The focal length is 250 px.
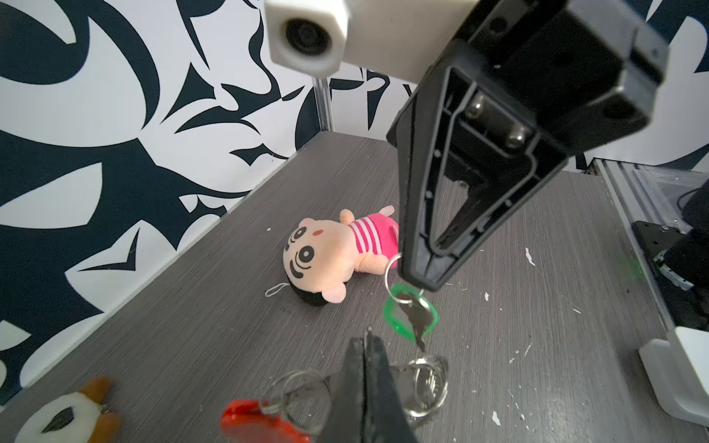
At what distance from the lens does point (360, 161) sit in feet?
2.102

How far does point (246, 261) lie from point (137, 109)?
0.272 m

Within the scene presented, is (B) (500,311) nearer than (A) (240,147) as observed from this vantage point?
Yes

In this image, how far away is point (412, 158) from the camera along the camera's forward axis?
0.349 feet

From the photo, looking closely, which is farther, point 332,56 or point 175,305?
point 175,305

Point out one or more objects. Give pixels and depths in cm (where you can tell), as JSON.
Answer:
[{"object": "pink-striped plush doll", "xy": [337, 253], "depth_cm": 32.6}, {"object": "green keys", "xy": [412, 314]}]

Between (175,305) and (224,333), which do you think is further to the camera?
(175,305)

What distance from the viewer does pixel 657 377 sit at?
27.1cm

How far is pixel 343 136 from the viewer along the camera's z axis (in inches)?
29.52

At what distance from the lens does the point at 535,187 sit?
4.11 inches

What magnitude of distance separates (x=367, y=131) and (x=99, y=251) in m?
0.659

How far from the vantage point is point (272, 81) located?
605 millimetres

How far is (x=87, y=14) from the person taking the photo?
0.311 m

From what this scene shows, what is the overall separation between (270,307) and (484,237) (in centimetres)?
34.1

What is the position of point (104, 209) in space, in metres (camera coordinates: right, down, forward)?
(-0.382, -0.002, 0.365)

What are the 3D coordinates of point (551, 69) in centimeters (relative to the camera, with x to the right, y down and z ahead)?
(6.9, -4.9, 9.2)

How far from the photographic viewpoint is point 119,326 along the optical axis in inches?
13.94

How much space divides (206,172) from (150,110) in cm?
13.1
